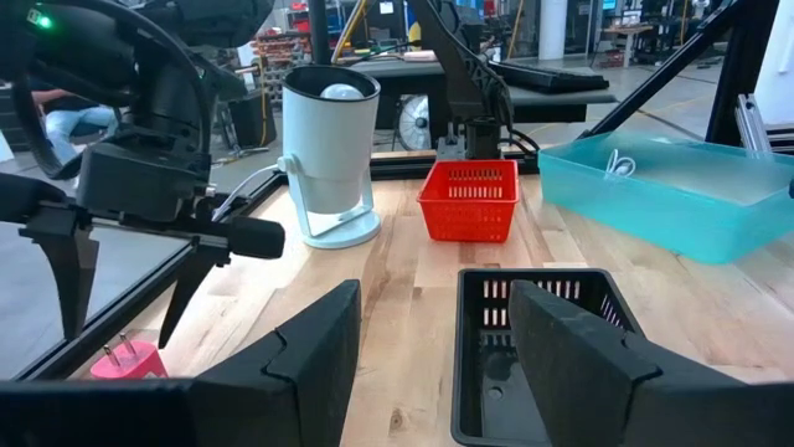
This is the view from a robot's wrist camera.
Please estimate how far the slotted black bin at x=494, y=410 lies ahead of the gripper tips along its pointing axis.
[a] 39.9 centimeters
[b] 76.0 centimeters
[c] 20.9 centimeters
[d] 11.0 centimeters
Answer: [d] 11.0 centimeters
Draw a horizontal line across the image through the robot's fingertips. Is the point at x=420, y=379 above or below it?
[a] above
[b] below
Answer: [b] below
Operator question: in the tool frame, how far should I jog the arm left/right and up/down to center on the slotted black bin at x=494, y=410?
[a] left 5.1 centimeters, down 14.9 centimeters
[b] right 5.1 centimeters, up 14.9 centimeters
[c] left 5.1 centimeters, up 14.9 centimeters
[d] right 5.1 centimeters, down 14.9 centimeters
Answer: [d] right 5.1 centimeters, down 14.9 centimeters
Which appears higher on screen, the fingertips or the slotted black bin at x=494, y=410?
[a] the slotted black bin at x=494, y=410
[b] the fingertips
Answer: [b] the fingertips
